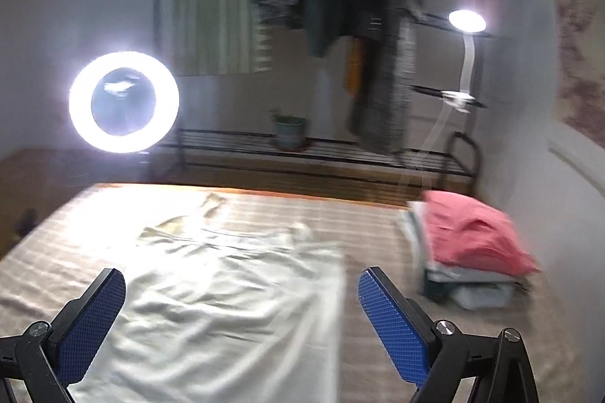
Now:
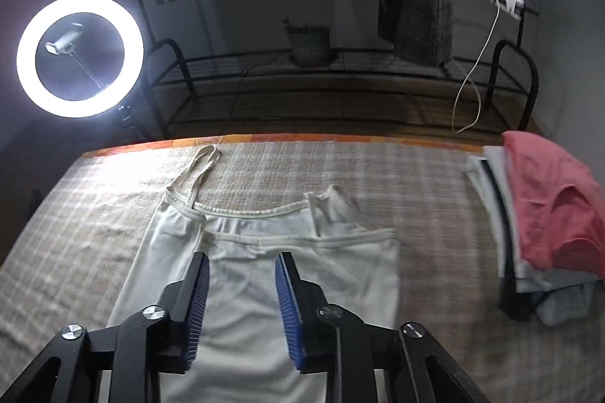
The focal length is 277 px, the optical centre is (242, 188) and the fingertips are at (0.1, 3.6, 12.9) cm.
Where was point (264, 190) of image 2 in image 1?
[253, 222]
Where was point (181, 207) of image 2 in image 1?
[194, 227]
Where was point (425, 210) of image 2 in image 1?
[363, 240]
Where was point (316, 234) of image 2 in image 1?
[288, 246]
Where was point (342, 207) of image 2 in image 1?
[306, 233]
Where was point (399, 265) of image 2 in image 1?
[343, 263]
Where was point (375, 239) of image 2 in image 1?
[327, 247]
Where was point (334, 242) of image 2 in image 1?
[300, 250]
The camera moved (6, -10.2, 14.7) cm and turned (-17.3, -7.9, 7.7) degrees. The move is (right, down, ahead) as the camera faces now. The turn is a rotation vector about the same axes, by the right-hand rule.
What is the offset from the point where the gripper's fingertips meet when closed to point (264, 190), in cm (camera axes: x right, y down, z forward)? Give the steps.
Match in image 1: (253, 222)
Lens distortion: small
Corrected for the turn = (253, 222) rotated by (17.3, 7.9, -7.7) degrees = (291, 133)
Shift in y = 133 - 190 = -57 px
Pixels from centre = 133 - 188 = -55 px
Depth = (focal length × move down - pixels from centre × move ahead) / shift = (277 × (-10.2) - (-55) × 14.7) / (-57) = (-2825.4 - (-808.5)) / (-57) = -2016.9 / (-57) = 35.4 cm
Right of the camera = (x - centre x) × depth / focal length = (264 - 242) × 35.4 / 277 = 2.8 cm
Down from the camera = (y - centre y) × depth / focal length = (190 - 188) × 35.4 / 277 = 0.3 cm
From the fingertips = (right, down, depth) - fingertips = (2.8, 0.3, 35.4) - (0.1, 3.6, 12.9) = (2.7, -3.3, 22.5) cm
If I closed now, would that point be between the fingertips? no
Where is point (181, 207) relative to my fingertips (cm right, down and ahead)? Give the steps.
Match in image 1: (194, 227)
Lens distortion: small
Corrected for the turn = (194, 227) rotated by (17.3, 7.9, -7.7) degrees = (233, 146)
Shift in y = 146 - 207 = -61 px
Pixels from centre = 146 - 188 = -42 px
Depth = (focal length × move down - pixels from centre × move ahead) / shift = (277 × (-10.2) - (-42) × 14.7) / (-61) = (-2825.4 - (-617.4)) / (-61) = -2208 / (-61) = 36.2 cm
Right of the camera ≈ -8.2 cm
Down from the camera ≈ 2.5 cm
From the fingertips = (right, down, depth) - fingertips = (-8.2, 2.5, 36.2) - (0.1, 3.6, 12.9) = (-8.3, -1.1, 23.3) cm
If I closed now, would that point be between the fingertips? no
